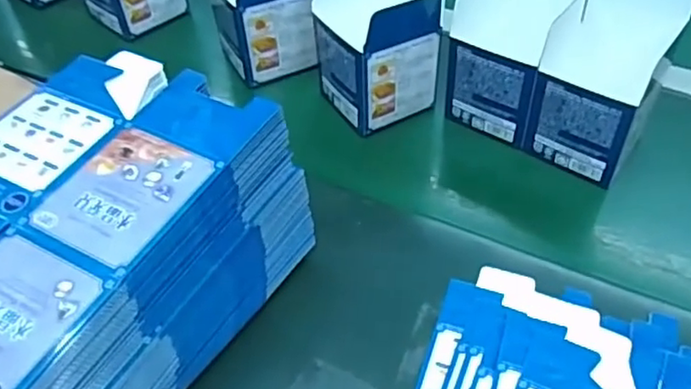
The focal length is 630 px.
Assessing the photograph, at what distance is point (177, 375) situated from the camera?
1.316ft

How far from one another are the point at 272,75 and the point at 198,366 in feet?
0.98

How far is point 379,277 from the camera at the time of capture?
47.3 centimetres

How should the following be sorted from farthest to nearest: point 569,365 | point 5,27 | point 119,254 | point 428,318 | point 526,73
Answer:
point 5,27 > point 526,73 > point 428,318 > point 569,365 > point 119,254

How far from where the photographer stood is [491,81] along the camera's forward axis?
1.703 ft

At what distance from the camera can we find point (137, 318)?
1.176 ft

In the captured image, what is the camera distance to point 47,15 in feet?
2.41

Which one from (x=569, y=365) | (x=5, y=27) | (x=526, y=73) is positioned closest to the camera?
(x=569, y=365)

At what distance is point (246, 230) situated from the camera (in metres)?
0.42

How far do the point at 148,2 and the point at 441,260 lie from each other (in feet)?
1.36

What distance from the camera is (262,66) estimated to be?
0.60 m

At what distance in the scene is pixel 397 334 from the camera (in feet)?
1.45

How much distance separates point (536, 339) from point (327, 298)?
0.15 m

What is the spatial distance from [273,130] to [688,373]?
30.7 cm

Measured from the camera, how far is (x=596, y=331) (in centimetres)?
41.1

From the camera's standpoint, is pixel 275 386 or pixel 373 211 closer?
pixel 275 386

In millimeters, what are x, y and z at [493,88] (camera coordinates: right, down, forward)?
(126, -90, 523)

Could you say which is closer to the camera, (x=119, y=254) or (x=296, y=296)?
(x=119, y=254)

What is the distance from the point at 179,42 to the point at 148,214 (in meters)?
0.40

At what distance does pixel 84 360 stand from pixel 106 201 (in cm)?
8.7

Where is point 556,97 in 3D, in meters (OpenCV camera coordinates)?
(0.167, -0.077, 0.485)

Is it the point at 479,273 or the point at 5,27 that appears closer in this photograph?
the point at 479,273

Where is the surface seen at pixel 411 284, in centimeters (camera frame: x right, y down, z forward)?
(4.9, 6.5, 46.5)
